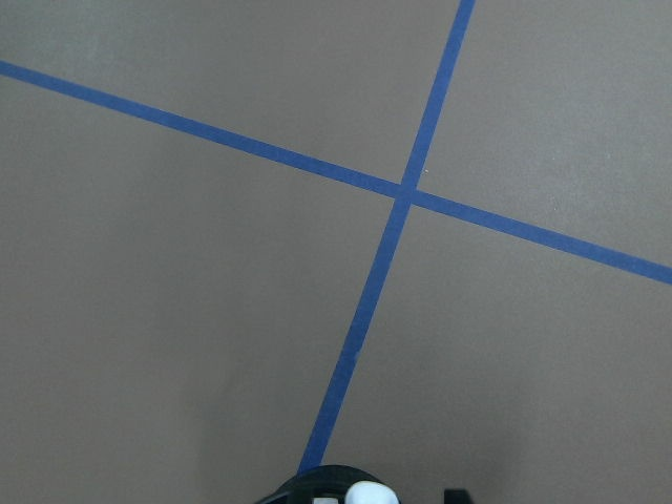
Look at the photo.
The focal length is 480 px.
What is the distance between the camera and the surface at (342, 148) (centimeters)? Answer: about 31.0 centimeters
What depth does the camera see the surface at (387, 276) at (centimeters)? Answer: about 28.2 centimeters
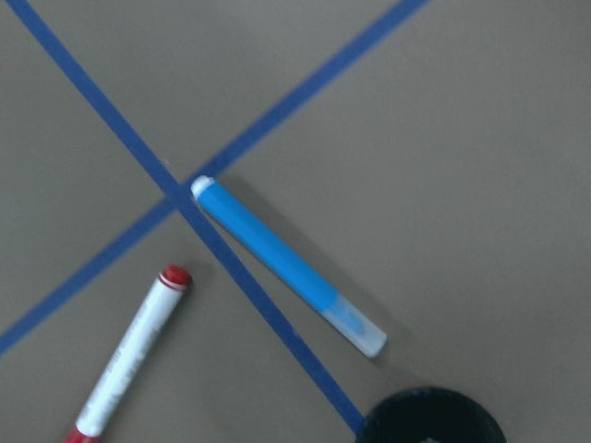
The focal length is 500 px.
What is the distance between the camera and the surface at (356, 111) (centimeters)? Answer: about 26.3 centimeters
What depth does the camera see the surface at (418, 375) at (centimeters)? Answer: about 27.3 centimeters
